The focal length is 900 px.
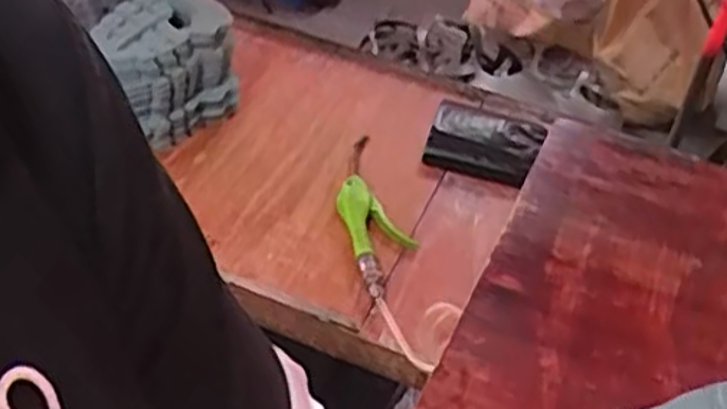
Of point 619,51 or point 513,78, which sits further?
point 619,51

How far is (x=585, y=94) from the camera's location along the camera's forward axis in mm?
2165

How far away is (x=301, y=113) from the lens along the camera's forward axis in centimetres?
114.8

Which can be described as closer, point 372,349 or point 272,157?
point 372,349

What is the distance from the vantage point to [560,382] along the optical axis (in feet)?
2.00

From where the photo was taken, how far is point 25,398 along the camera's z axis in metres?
0.20

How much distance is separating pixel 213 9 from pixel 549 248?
1.798 ft

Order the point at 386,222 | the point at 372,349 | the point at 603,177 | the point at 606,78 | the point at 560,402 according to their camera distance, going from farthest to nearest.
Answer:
the point at 606,78, the point at 386,222, the point at 372,349, the point at 603,177, the point at 560,402

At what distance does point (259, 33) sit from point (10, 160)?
1083 millimetres

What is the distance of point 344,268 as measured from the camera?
97.3 centimetres

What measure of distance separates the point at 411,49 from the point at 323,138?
3.495 ft

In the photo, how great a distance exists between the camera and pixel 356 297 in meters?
0.95

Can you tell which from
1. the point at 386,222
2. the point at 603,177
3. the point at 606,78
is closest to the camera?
the point at 603,177

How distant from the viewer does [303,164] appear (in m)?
1.09

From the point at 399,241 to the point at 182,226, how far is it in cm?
73.8

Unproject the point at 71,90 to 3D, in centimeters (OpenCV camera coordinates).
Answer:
(-7.5, -3.0, 23.2)

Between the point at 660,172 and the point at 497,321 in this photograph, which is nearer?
the point at 497,321

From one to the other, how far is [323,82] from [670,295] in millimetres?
630

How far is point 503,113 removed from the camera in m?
1.18

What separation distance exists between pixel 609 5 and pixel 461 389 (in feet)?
6.26

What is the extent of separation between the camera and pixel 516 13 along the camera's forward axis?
2.43m

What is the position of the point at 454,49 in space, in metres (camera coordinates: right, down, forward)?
(0.211, -0.360, 2.095)

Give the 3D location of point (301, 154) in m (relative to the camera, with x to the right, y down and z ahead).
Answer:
(-0.076, -0.061, 1.102)
